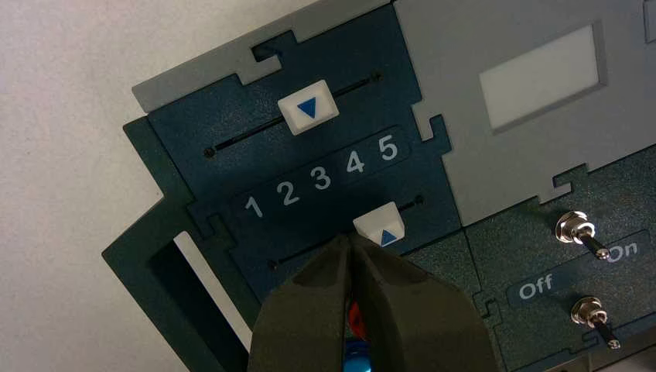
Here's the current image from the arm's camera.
Looking through the camera, pixel column 25, row 203 is about 22 cm away.
In the comparison between pixel column 641, row 234 and pixel column 447, row 346, the closer to the camera is pixel column 447, row 346.
The estimated depth of pixel column 316, row 34 from the camera is 12 cm.
Pixel column 614, row 141 has a depth from the camera of 15 cm.
